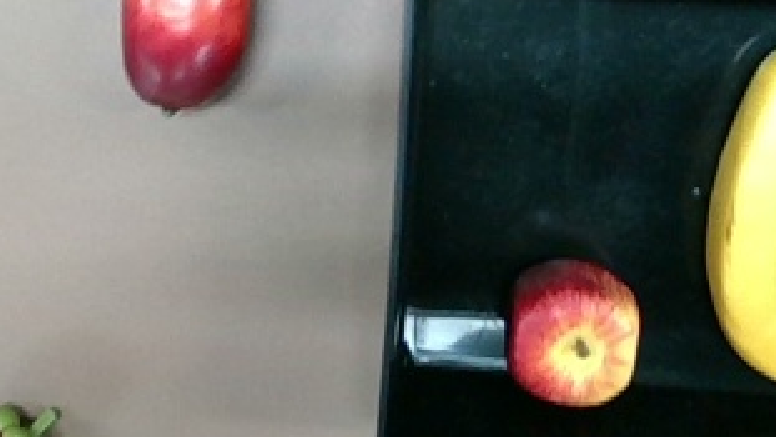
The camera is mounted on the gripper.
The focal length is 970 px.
Prompt: Tell me the width of the apple located at (577, 315) in the real world. Give it in inches. Leave out the unit.
Response: 2.5

